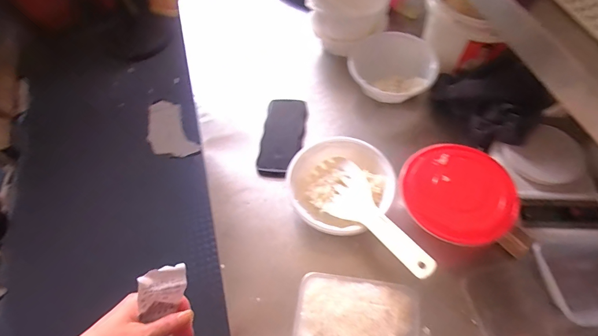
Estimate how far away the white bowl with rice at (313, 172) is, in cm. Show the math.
Edge pixels: (287, 184), (396, 184)
Physical span ≈ 17.8 cm
Span in the image = 396 - 287 = 109 px
Focal length ≈ 340 px
Depth = focal length · physical span / span in the image = 340 · 17.8 / 109 = 55.5 cm
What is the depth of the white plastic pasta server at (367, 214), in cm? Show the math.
Edge pixels: (334, 191), (437, 264)
Physical span ≈ 17.9 cm
Span in the image = √((437 - 334)² + (264 - 191)²) = 126 px
Depth = focal length · physical span / span in the image = 340 · 17.9 / 126 = 48.3 cm
